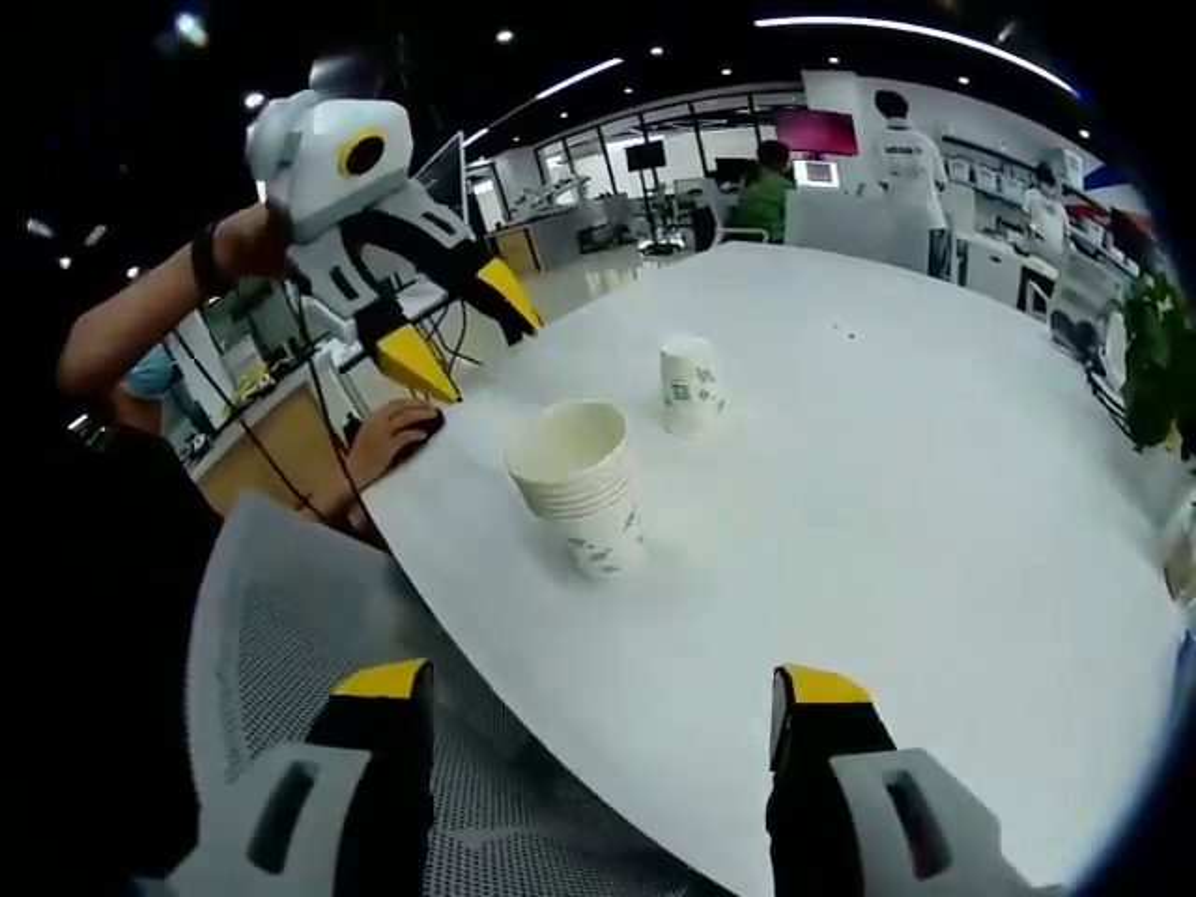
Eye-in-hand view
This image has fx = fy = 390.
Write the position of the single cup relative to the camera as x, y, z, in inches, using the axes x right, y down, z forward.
[3.2, -3.3, 13.3]

